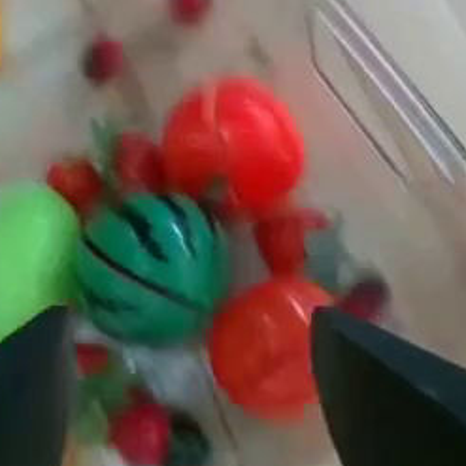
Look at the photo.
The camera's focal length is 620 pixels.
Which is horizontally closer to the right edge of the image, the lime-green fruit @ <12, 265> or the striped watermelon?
The striped watermelon
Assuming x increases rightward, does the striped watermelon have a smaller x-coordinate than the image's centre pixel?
Yes
